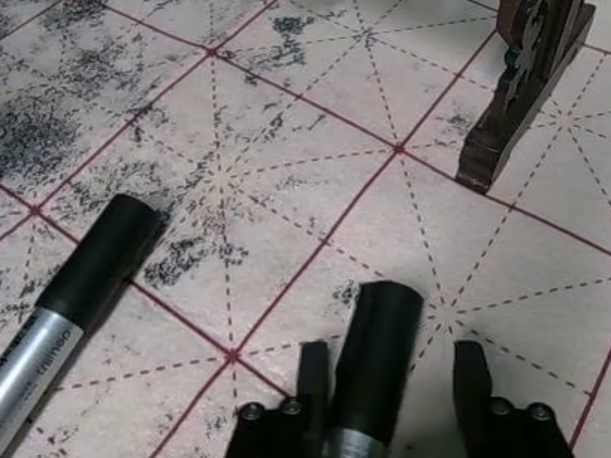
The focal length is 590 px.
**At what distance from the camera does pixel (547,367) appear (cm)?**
17.8 centimeters

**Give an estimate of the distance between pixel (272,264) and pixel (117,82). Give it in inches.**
4.7 inches

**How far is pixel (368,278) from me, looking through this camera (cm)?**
20.2 centimeters

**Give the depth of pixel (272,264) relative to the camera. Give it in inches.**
8.2 inches

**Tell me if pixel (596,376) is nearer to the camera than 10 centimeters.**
no

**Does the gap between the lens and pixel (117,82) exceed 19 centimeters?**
yes

